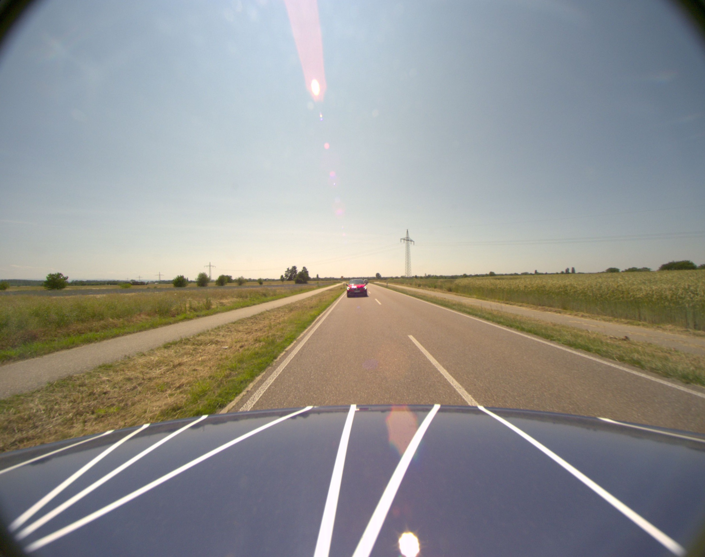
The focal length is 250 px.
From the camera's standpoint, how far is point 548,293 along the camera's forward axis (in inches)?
580

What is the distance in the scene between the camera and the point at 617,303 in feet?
34.7

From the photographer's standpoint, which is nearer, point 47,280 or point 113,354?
point 113,354

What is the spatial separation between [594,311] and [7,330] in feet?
70.7

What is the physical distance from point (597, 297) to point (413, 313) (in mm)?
8859

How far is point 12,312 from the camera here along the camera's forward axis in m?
7.36

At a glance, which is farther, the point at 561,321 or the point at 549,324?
the point at 561,321

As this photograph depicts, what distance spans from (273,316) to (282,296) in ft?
46.1

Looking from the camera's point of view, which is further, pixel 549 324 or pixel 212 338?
pixel 549 324

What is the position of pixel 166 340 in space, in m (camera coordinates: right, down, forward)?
(-6.21, 1.95, 8.22)

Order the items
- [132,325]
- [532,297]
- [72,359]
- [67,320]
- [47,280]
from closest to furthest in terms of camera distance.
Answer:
[72,359] → [67,320] → [132,325] → [532,297] → [47,280]

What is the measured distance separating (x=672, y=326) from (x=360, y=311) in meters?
11.8

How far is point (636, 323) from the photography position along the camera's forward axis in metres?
9.82

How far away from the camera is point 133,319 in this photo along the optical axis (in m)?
10.5

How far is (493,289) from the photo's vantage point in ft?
66.3

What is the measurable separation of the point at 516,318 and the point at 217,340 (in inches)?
463

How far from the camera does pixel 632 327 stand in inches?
354

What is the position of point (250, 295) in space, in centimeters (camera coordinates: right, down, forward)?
(-939, 129, 2245)

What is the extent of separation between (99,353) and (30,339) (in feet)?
7.03

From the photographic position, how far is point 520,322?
31.9 ft

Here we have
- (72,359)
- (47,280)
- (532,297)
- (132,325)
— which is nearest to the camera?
(72,359)

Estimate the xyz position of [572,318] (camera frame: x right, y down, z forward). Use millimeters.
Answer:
(10069, 1691, 11416)

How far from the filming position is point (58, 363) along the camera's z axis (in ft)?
20.1
